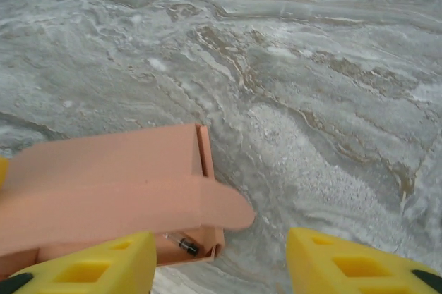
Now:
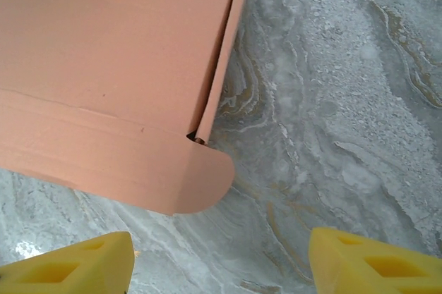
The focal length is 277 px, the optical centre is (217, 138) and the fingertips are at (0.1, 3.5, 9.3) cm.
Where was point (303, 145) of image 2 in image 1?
[284, 225]
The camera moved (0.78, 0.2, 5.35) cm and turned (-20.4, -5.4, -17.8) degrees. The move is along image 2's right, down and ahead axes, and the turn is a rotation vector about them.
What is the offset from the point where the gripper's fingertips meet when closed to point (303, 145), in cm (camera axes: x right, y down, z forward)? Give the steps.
In image 1: (284, 225)
Lens distortion: small
Corrected for the turn = (284, 225) rotated by (20.4, 5.4, 17.8) degrees = (293, 145)
Parallax in x = 293 − 303 = -10 px
Pixels from centre = 293 − 217 = 76 px
Depth = (focal length × move right − pixels from centre × move ahead) / parallax = (277 × 0.78 − 76 × 5.35) / (-10) = (216.06 − 406.6) / (-10) = -190.54 / (-10) = 19.1 cm
Right of the camera = (x − centre x) × depth / focal length = (303 − 217) × 19.1 / 277 = 5.9 cm
Down from the camera = (y − centre y) × depth / focal length = (145 − 138) × 19.1 / 277 = 0.5 cm
From the fingertips = (right, down, depth) − fingertips = (5.9, 0.5, 19.1) − (0.1, 3.5, 9.3) = (5.8, -3.0, 9.8) cm
Is that point where the fingertips would close? no
